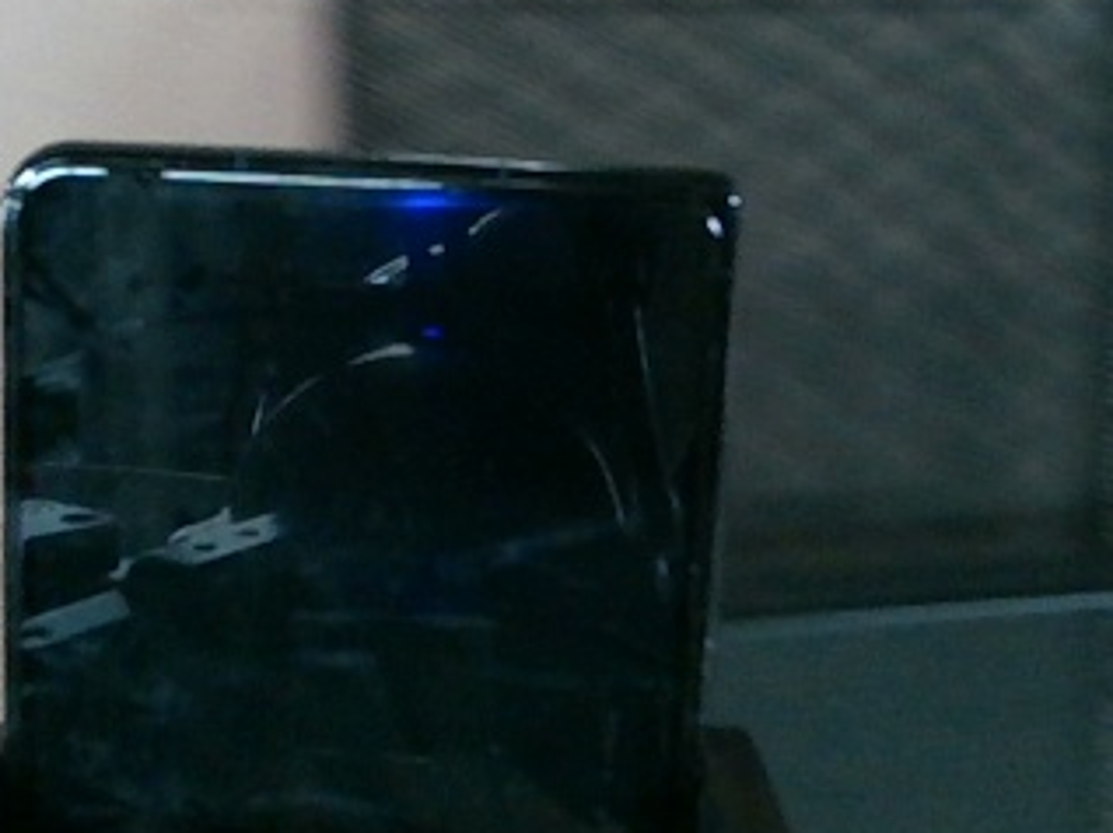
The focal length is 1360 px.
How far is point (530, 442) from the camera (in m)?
0.136
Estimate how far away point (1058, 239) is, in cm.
40.6
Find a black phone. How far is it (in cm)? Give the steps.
Position in the image: (362, 425)
Opposite edges: (8, 631), (705, 631)
Size in the image = 705 − 8 = 697 px
True size ≈ 7.2 cm
Depth = focal length × true size / size in the image = 1360 × 7.2 / 697 = 14.0 cm
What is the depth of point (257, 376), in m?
0.135
